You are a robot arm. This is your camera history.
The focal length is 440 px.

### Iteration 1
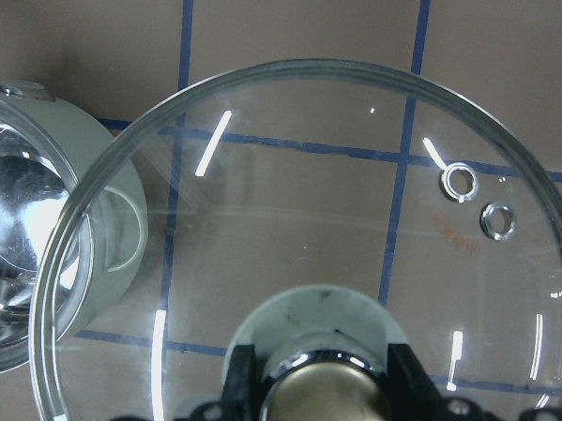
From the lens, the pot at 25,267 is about 43.7 cm away.
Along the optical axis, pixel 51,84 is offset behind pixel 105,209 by 8.9 cm.

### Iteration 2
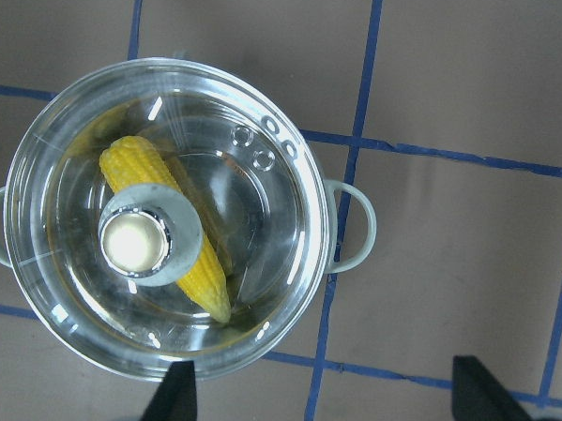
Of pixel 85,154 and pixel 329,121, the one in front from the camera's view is pixel 85,154.
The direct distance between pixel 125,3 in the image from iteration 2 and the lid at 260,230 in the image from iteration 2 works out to 27.0 cm.
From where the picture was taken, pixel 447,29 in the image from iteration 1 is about 42.0 cm away.
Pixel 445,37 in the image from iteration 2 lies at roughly 42.4 cm from the camera.
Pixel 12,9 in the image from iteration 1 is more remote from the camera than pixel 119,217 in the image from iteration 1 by 6.8 cm.
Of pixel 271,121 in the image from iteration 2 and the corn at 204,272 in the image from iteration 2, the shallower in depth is pixel 271,121 in the image from iteration 2.
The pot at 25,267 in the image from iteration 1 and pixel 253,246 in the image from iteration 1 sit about 22.6 cm from each other.
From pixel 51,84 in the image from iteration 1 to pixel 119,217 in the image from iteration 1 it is 18.6 cm.
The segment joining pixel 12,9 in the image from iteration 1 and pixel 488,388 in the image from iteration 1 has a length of 62.9 cm.
